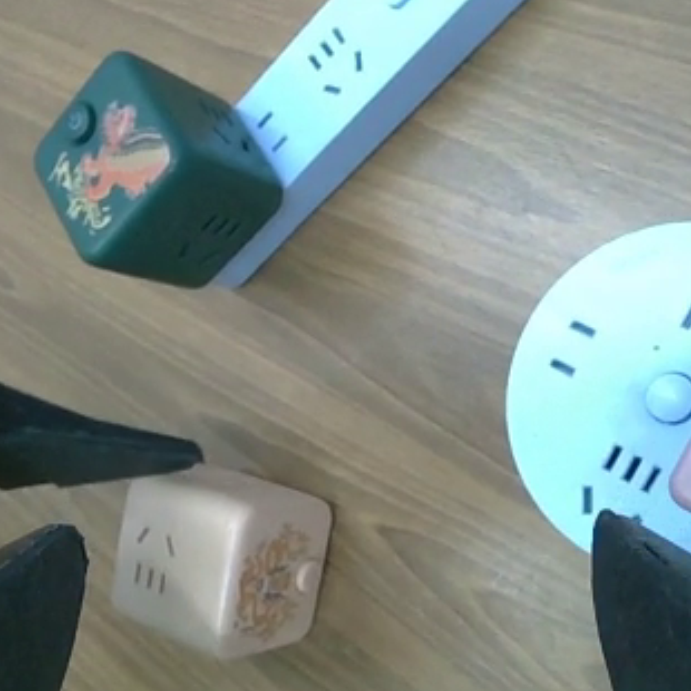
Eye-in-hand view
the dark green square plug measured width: 0.073 m
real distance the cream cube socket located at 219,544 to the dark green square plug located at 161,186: 0.119 m
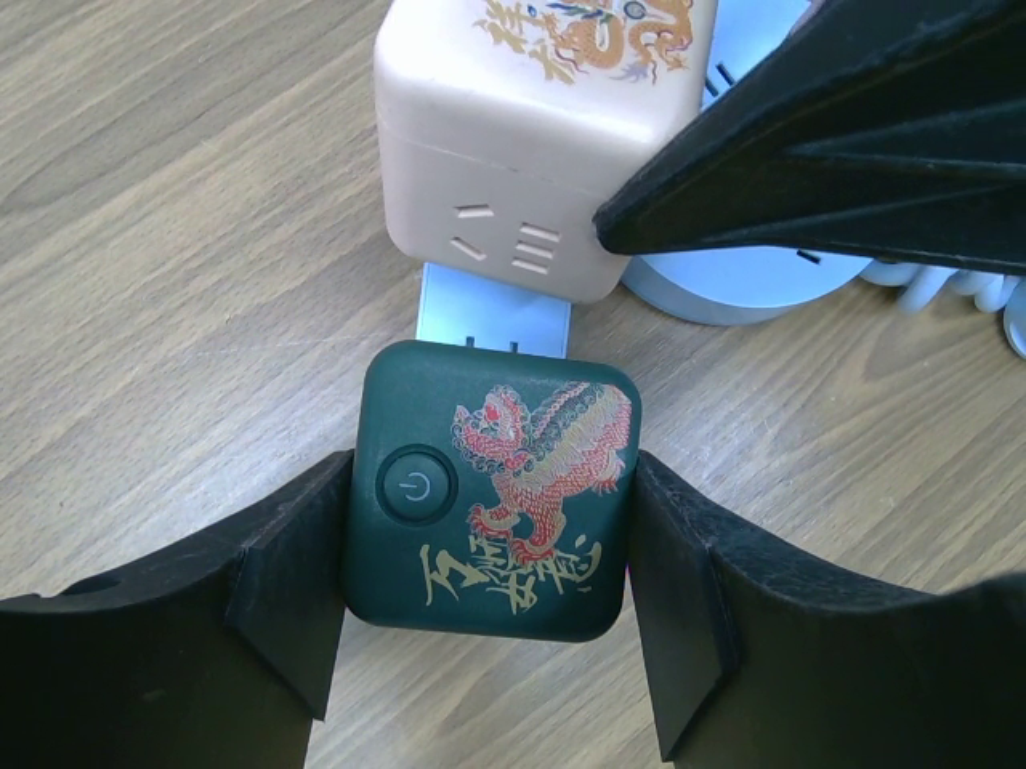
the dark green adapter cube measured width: 0.054 m
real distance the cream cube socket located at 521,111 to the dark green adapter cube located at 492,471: 0.065 m
